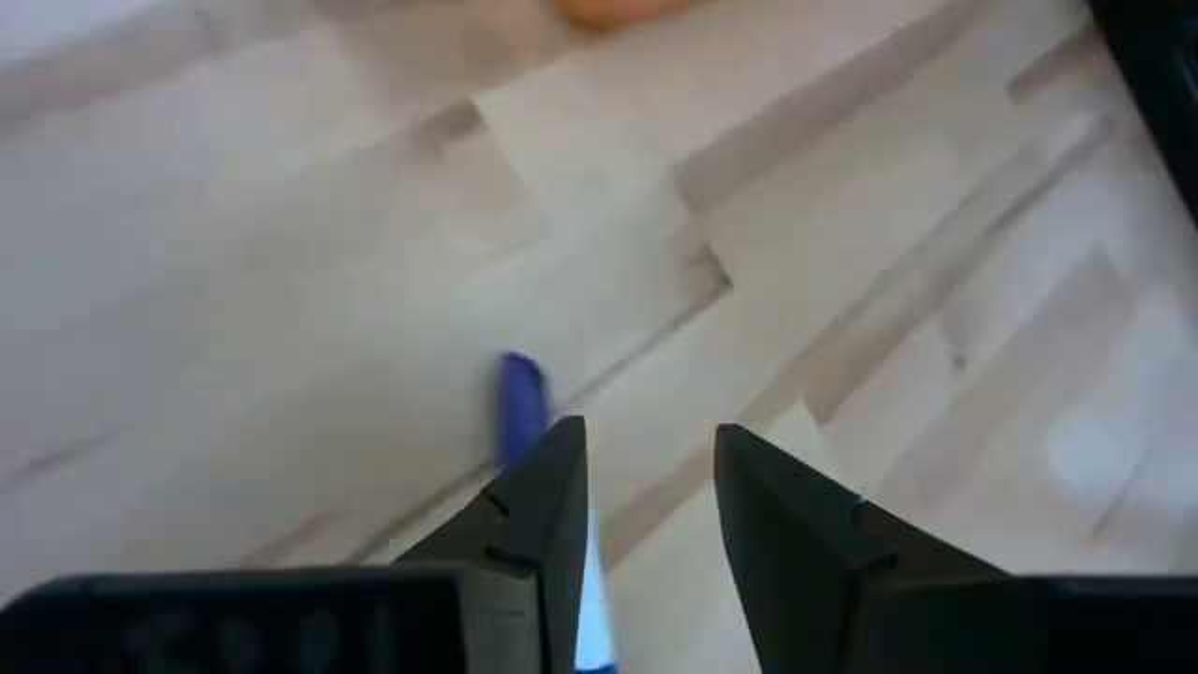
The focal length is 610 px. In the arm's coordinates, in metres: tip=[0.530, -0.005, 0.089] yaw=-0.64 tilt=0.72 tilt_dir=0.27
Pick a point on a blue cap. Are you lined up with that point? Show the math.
Blue cap: at (521, 401)
Spot straight below the gripper: (531, 453)
Offset right in the image ≈ -0.005 m
Offset up in the image ≈ 0.014 m
Image right, in the arm's axes = (cos(yaw), sin(yaw)) = (cos(-0.64), sin(-0.64)) = (0.802, -0.597)
Image up, in the arm's axes = (-sin(yaw), cos(yaw)) = (0.597, 0.802)
Move = offset right × image right + offset up × image up = -0.005 × (0.802, -0.597) + 0.014 × (0.597, 0.802) = (0.004, 0.014) m
Target = tip + move = (0.530, -0.005) + (0.004, 0.014) = (0.534, 0.009) m
Length of the move = √(0.004² + 0.014²) = 0.015 m
Lined up (within 0.02 m)? 0.015 < 0.02, so yes
